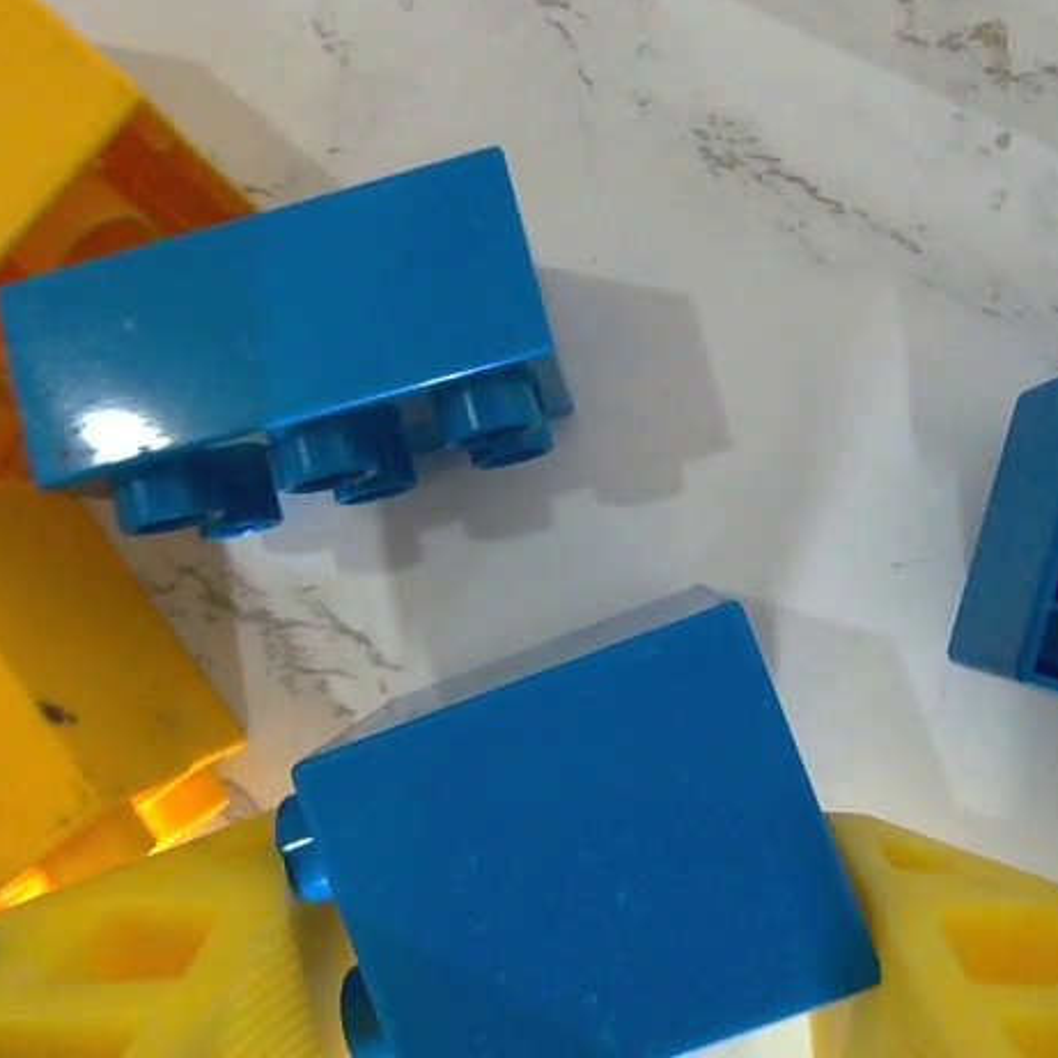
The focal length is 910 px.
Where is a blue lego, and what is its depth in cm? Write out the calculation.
Location: (570, 845)
Endpoints: (355, 947), (807, 778)
Span in pixels = √((807 - 355)² + (947 - 778)²) = 483 px
Real span ≈ 3.8 cm
Depth = focal length · real span / span in pixels = 910 · 3.8 / 483 = 7.2 cm
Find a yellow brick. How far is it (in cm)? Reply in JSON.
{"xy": [30, 703], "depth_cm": 7.8}
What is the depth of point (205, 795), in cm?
10.2
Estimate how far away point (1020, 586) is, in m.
0.086
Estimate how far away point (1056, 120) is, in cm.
10.7
